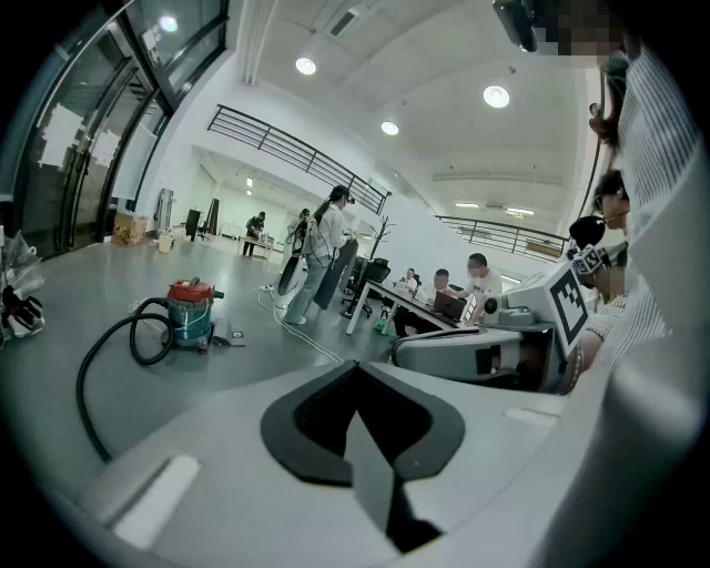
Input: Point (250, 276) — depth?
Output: About 2788 mm.
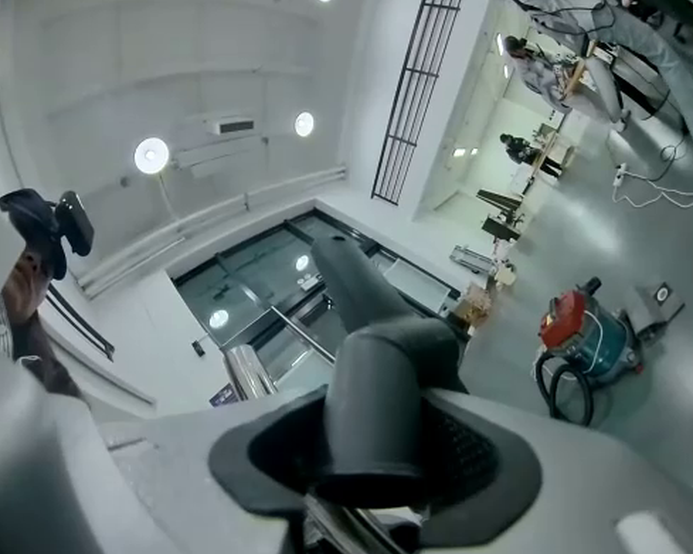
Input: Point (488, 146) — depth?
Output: About 5251 mm.
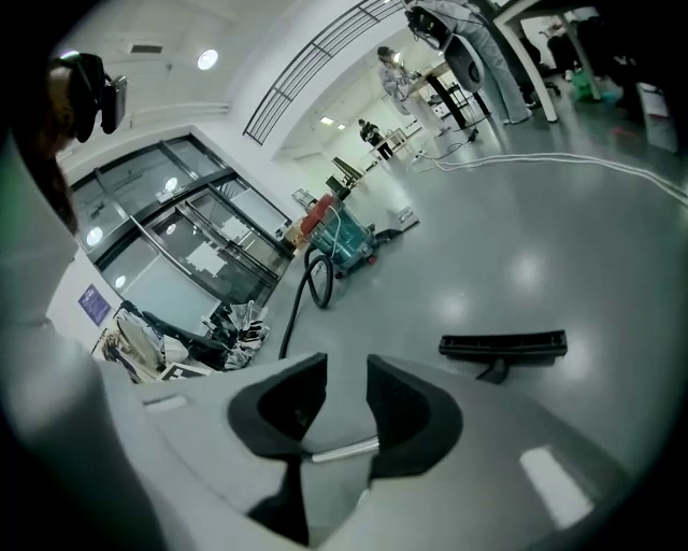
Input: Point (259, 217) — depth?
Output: About 3387 mm.
